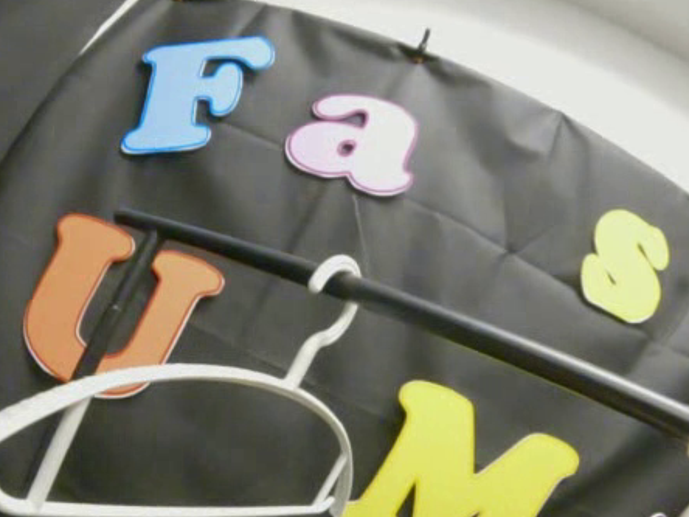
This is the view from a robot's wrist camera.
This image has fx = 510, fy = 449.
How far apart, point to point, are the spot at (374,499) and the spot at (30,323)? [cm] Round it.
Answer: 64 centimetres
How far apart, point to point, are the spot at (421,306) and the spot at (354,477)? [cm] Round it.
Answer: 52 centimetres
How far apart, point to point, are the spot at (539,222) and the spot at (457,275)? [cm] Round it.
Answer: 21 centimetres
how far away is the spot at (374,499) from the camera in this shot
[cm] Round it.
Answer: 65 centimetres
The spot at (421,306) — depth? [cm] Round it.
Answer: 27 centimetres
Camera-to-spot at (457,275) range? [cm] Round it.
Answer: 80 centimetres
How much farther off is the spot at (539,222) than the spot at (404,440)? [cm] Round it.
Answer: 17 centimetres
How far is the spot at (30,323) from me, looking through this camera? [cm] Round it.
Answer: 68 centimetres
